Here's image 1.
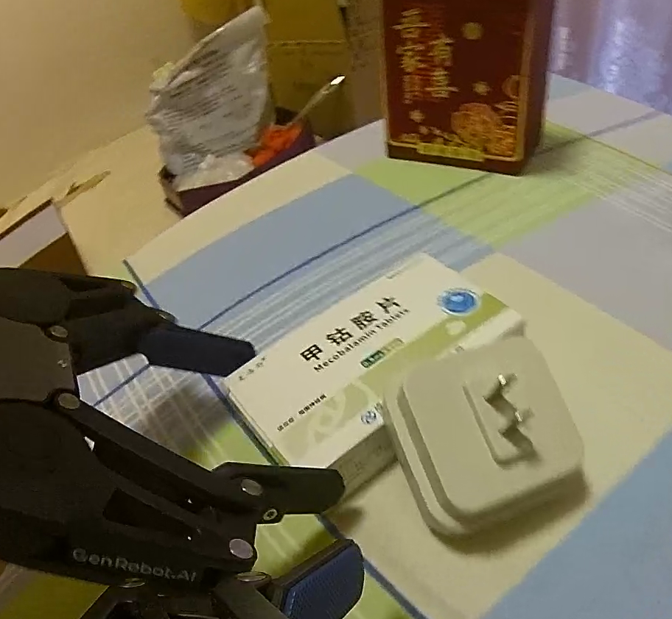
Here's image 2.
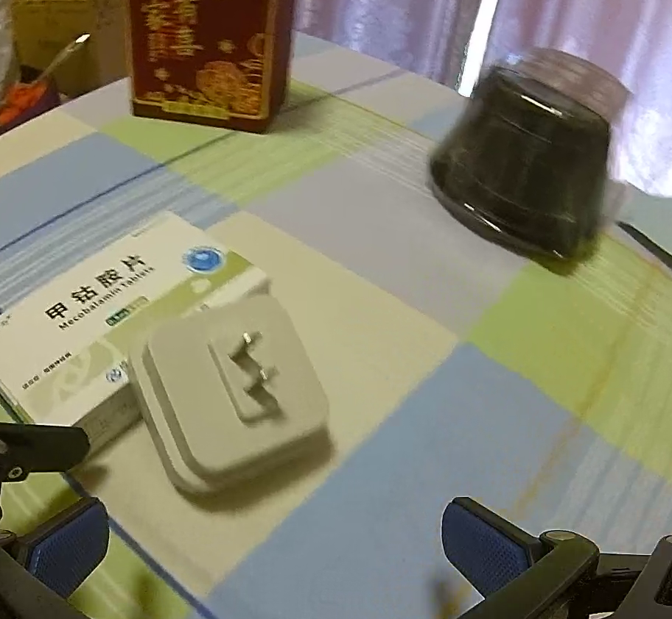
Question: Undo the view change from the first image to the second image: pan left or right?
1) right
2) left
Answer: 2)

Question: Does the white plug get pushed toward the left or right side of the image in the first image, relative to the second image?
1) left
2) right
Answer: 2)

